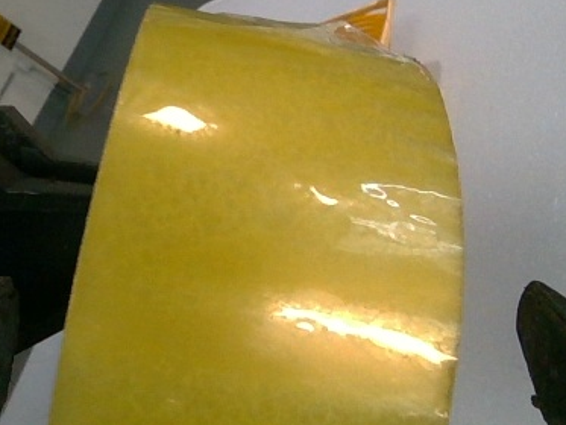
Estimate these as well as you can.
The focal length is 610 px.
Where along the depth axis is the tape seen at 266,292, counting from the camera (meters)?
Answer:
About 0.074 m.
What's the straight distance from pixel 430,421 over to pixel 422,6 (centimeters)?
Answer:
About 59.7 cm.
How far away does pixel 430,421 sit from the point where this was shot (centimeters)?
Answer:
About 7.6 cm.
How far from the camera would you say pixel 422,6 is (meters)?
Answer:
About 0.612 m.
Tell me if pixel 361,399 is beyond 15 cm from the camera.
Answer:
No.
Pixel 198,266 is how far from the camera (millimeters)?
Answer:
About 73 mm.
